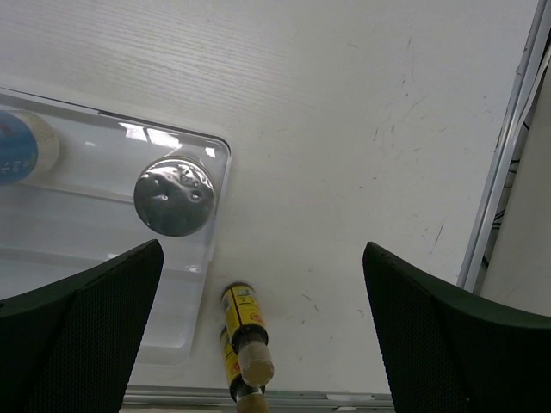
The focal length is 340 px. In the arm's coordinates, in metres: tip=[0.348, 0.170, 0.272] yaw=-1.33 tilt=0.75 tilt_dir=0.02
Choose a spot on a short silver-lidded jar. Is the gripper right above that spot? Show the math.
Short silver-lidded jar: pixel (175, 194)
Where the gripper would land: (226, 192)
Gap right in the picture: about -0.045 m
Gap up in the picture: about 0.014 m
Picture right, in the arm's axes = (cos(yaw), sin(yaw)) = (cos(-1.33), sin(-1.33)) = (0.238, -0.971)
Picture up, in the arm's axes = (-sin(yaw), cos(yaw)) = (0.971, 0.238)
Move = gap right * picture right + gap up * picture up = -0.045 * (0.238, -0.971) + 0.014 * (0.971, 0.238) = (0.003, 0.047) m
New position = tip + move = (0.348, 0.170) + (0.003, 0.047) = (0.351, 0.217) m
Length of the move = sqrt(0.003^2 + 0.047^2) = 0.047 m
Lined up (within 0.02 m)? 0.047 >= 0.02, so no
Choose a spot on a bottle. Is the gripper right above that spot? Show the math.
Bottle: pixel (245, 326)
Where the gripper would land: (226, 192)
Gap right in the picture: about 0.011 m
Gap up in the picture: about -0.121 m
Picture right, in the arm's axes = (cos(yaw), sin(yaw)) = (cos(-1.33), sin(-1.33)) = (0.238, -0.971)
Picture up, in the arm's axes = (-sin(yaw), cos(yaw)) = (0.971, 0.238)
Move = gap right * picture right + gap up * picture up = 0.011 * (0.238, -0.971) + (-0.121) * (0.971, 0.238) = (-0.115, -0.039) m
New position = tip + move = (0.348, 0.170) + (-0.115, -0.039) = (0.233, 0.131) m
Length of the move = sqrt((-0.115)^2 + (-0.039)^2) = 0.121 m
Lined up (within 0.02 m)? 0.121 >= 0.02, so no
